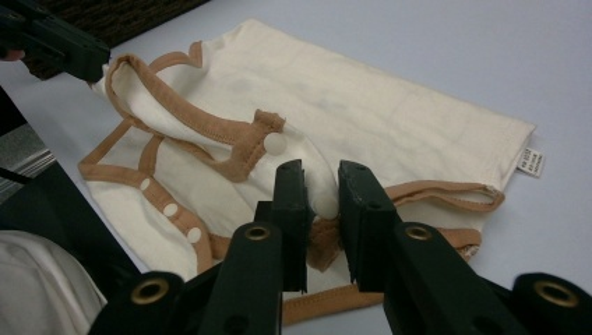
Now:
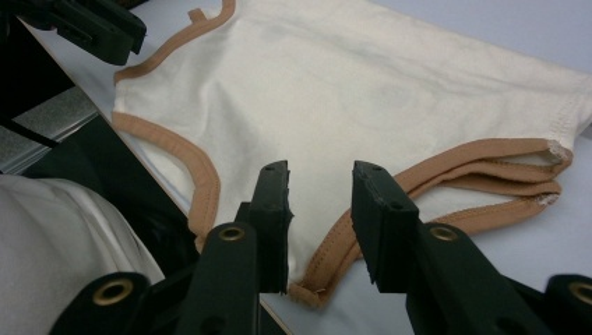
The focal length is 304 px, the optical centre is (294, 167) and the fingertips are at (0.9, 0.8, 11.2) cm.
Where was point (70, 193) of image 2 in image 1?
[28, 249]
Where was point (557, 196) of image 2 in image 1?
[477, 247]
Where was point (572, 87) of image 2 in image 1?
[500, 132]
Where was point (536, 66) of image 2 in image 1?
[471, 112]
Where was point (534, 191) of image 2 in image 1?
[461, 242]
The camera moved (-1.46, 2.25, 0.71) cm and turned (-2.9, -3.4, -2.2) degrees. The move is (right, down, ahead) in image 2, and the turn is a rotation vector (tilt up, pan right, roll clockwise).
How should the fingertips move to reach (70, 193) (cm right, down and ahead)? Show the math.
Same point in image 1: (28, 249)
Lens distortion: small
Corrected for the turn = (28, 249) rotated by (2.9, 3.4, 2.2) degrees = (59, 220)
Disparity in y = 220 - 193 = 27 px
Pixels from centre = 220 - 167 = 53 px
Depth = (focal length * move down - pixels from centre * move ahead) / disparity = (304 * 2.25 - 53 * 0.71) / 27 = (684 - 37.63) / 27 = 646.37 / 27 = 23.9 cm
Right of the camera ~ -17.8 cm
Down from the camera ~ 2.0 cm
From the fingertips = (right, down, depth) - fingertips = (-17.8, 2.0, 23.9) - (0.9, 0.8, 11.2) = (-18.7, 1.2, 12.7) cm
Between the fingers? no
